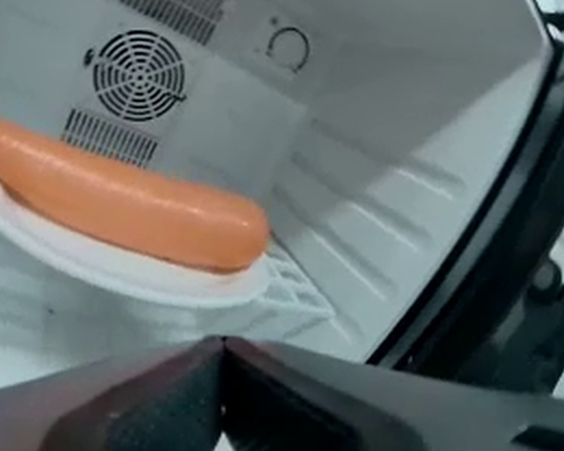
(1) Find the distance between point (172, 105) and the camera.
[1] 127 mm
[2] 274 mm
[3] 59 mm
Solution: 2
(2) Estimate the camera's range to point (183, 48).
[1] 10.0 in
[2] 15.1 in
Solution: 1
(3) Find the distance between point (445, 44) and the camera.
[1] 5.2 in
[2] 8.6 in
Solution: 2
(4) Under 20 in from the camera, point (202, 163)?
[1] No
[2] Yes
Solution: 2
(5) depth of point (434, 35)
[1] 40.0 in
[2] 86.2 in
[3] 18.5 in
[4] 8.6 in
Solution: 4
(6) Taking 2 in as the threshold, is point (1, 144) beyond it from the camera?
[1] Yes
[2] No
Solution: 1
